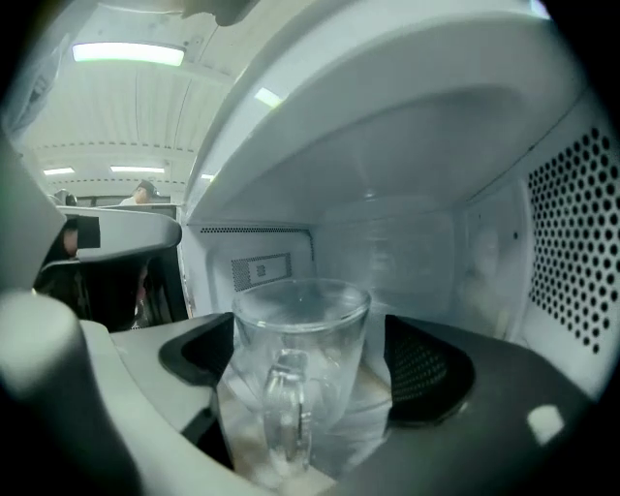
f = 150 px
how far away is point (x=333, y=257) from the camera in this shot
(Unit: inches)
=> Its depth is about 12.2 inches.
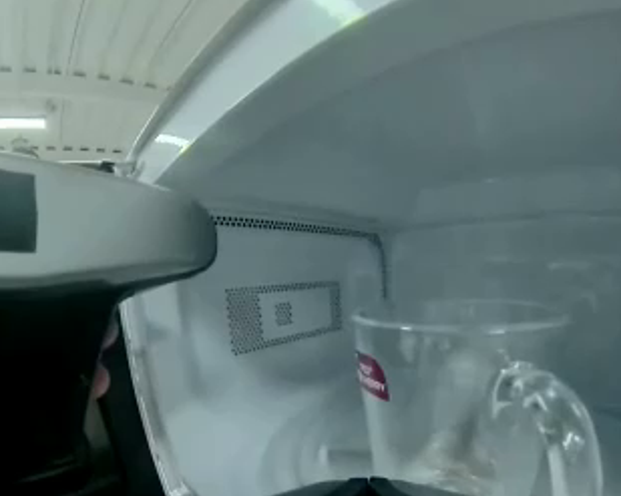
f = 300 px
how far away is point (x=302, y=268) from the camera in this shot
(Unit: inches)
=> Its depth is about 11.4 inches.
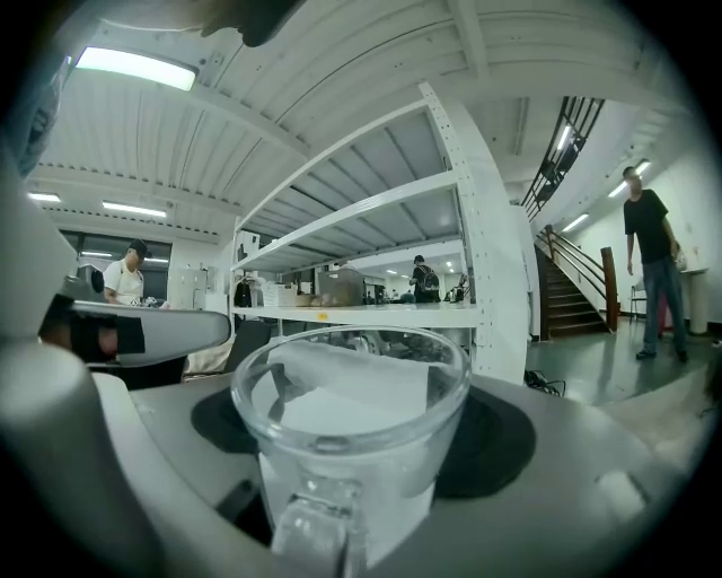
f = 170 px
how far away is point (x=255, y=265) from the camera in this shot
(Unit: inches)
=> Its depth is about 55.8 inches.
